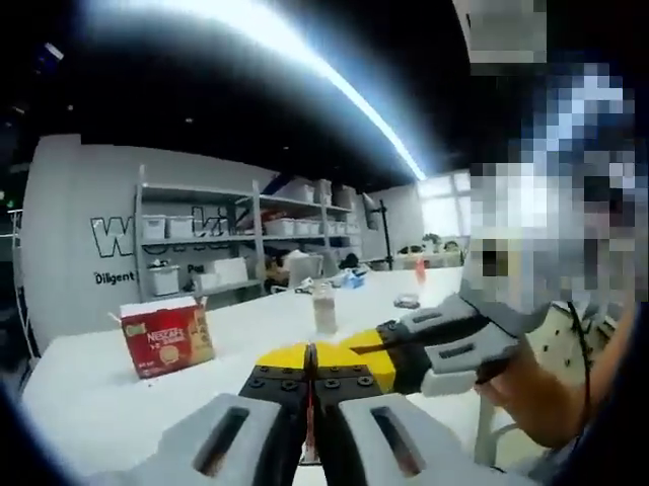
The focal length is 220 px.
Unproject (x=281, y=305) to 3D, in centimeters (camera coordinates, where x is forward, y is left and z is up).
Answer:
(111.3, 19.8, -32.2)

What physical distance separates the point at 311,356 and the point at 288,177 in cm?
437.5

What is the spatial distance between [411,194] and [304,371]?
4.988 meters

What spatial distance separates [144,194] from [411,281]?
105.62 inches

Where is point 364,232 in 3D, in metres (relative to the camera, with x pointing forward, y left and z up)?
(4.996, -1.103, 0.314)

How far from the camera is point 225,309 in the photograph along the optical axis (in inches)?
42.74

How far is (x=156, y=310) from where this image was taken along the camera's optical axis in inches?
15.78

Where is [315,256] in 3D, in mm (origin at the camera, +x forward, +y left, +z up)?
(2518, 26, -131)

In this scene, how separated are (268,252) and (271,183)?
1.282 m

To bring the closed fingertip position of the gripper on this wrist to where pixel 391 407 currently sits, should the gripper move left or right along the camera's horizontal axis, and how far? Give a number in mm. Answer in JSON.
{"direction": "right", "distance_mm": 26}

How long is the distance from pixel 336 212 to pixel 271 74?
2995mm

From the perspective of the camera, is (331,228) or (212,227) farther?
(331,228)

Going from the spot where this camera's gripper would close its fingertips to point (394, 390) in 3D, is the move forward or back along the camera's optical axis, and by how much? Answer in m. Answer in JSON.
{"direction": "back", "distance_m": 0.023}

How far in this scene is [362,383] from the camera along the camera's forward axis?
6.5 cm

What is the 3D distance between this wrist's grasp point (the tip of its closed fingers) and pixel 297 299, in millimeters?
1144

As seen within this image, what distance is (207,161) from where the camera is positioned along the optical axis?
2.685 meters

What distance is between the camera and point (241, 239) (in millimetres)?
2429

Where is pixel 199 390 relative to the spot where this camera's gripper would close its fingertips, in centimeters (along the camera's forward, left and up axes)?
(21.6, 26.3, -27.4)

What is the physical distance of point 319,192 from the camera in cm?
382.7

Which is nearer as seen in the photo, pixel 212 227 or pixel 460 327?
pixel 460 327

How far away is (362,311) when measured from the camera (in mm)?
877

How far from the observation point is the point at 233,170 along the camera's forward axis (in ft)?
10.111

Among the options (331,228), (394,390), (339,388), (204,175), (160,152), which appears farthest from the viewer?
(331,228)

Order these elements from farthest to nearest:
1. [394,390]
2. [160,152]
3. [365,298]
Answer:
[160,152] > [365,298] > [394,390]

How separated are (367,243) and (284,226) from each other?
249.4cm

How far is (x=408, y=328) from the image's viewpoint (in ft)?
0.453

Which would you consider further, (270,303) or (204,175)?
(204,175)
